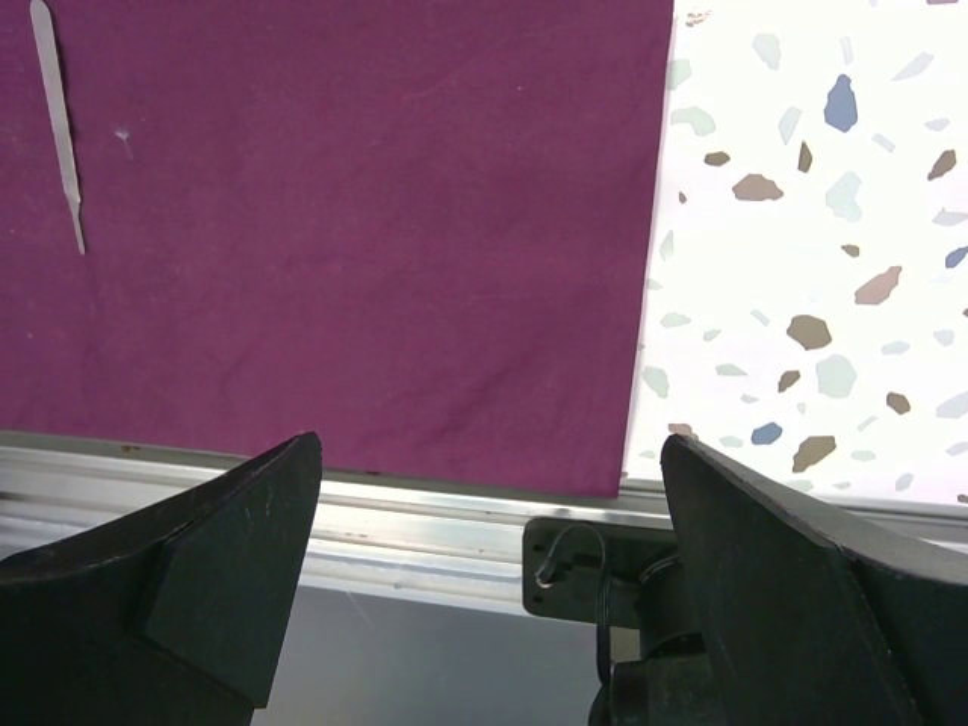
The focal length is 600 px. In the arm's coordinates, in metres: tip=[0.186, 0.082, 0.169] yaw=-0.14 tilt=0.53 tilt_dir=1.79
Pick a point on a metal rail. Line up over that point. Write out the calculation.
Metal rail: pixel (378, 515)
Spot straight below the gripper: (557, 290)
Error right in the image ≈ -0.108 m
Error up in the image ≈ -0.151 m
Image right, in the arm's axes = (cos(yaw), sin(yaw)) = (cos(-0.14), sin(-0.14)) = (0.990, -0.140)
Image up, in the arm's axes = (-sin(yaw), cos(yaw)) = (0.140, 0.990)
Move = error right × image right + error up × image up = -0.108 × (0.990, -0.140) + (-0.151) × (0.140, 0.990) = (-0.128, -0.134) m
Goal = tip + move = (0.186, 0.082) + (-0.128, -0.134) = (0.058, -0.052) m
Distance to move = √((-0.128)² + (-0.134)²) = 0.185 m
Lined up to begin with (within 0.02 m)? 0.185 ≥ 0.02, so no
